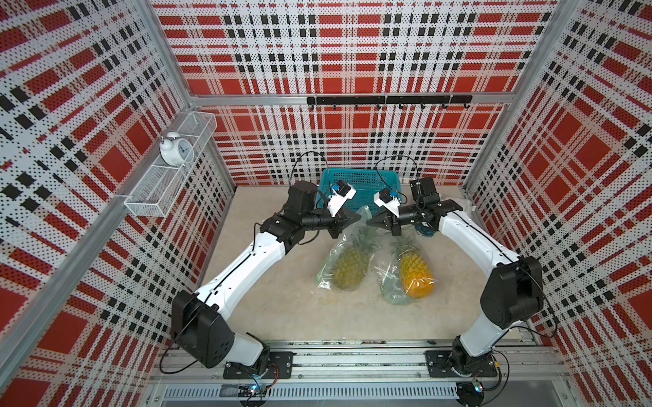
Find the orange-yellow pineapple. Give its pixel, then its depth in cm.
(417, 275), 82.6 cm
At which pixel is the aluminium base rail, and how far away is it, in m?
(322, 374), 0.743 m
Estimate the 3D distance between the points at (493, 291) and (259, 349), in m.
0.560
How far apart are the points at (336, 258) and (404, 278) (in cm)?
24.0
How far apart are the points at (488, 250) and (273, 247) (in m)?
0.441
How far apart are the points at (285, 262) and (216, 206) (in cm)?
45.1
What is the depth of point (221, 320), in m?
0.407
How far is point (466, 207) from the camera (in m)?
0.989
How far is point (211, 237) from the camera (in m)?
1.105
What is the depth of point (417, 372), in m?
0.740
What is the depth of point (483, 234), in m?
0.541
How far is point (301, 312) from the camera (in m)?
0.859
